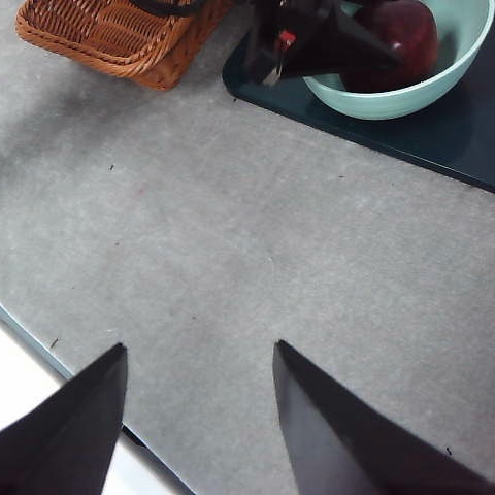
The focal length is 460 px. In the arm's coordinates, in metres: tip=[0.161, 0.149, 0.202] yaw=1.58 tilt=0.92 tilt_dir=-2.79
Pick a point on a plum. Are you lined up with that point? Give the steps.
Plum: at (396, 41)
Where the gripper would land if lowered straight down: (323, 429)
Error right in the picture ≈ 0.079 m
Error up in the picture ≈ 0.209 m
Picture right, in the arm's axes = (cos(yaw), sin(yaw)) = (cos(1.58), sin(1.58)) = (-0.009, 1.000)
Picture up, in the arm's axes = (-sin(yaw), cos(yaw)) = (-1.000, -0.009)
Move = error right * picture right + error up * picture up = 0.079 * (-0.009, 1.000) + 0.209 * (-1.000, -0.009) = (-0.210, 0.077) m
Goal = tip + move = (0.161, 0.149) + (-0.210, 0.077) = (-0.049, 0.226) m
Distance to move = sqrt((-0.210)^2 + 0.077^2) = 0.224 m
Lined up (within 0.02 m)? 0.224 >= 0.02, so no
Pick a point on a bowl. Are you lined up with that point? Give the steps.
Bowl: at (417, 98)
Where the gripper would land if lowered straight down: (323, 429)
Error right in the picture ≈ 0.085 m
Error up in the picture ≈ 0.179 m
Picture right, in the arm's axes = (cos(yaw), sin(yaw)) = (cos(1.58), sin(1.58)) = (-0.009, 1.000)
Picture up, in the arm's axes = (-sin(yaw), cos(yaw)) = (-1.000, -0.009)
Move = error right * picture right + error up * picture up = 0.085 * (-0.009, 1.000) + 0.179 * (-1.000, -0.009) = (-0.180, 0.083) m
Goal = tip + move = (0.161, 0.149) + (-0.180, 0.083) = (-0.019, 0.232) m
Distance to move = sqrt((-0.180)^2 + 0.083^2) = 0.198 m
Lined up (within 0.02 m)? 0.198 >= 0.02, so no
